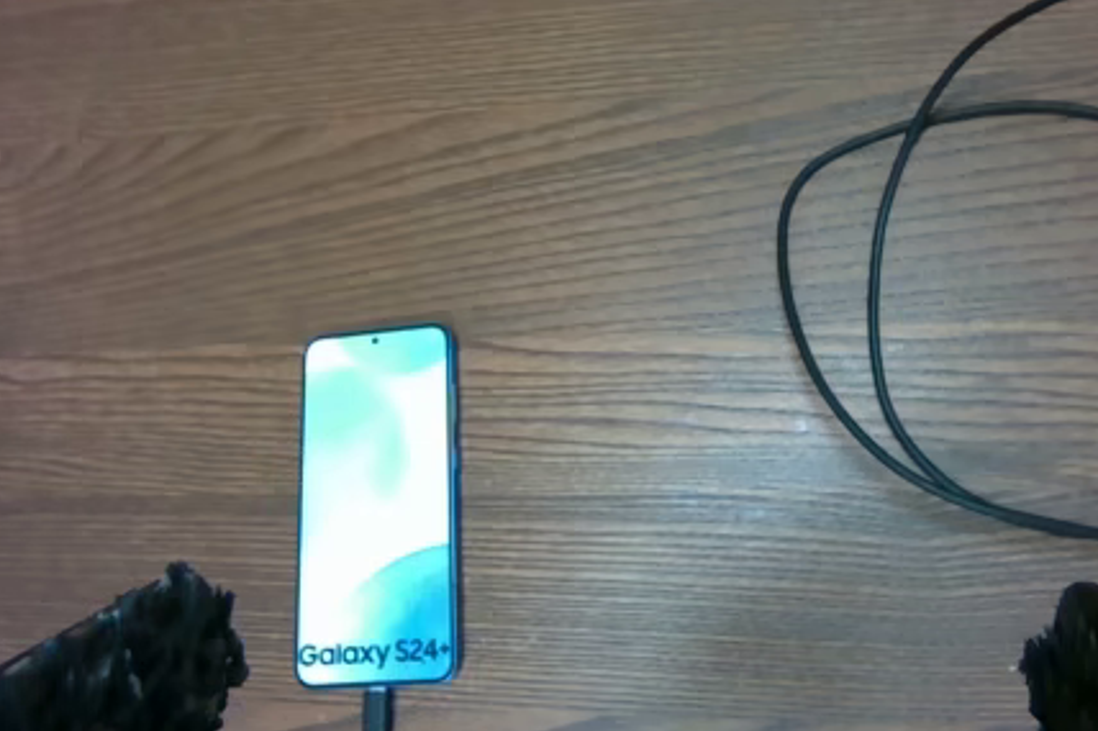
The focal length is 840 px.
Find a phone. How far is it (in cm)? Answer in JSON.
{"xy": [380, 632], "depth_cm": 36.1}
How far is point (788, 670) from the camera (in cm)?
34.0
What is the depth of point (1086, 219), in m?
0.37
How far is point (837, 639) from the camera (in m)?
0.34
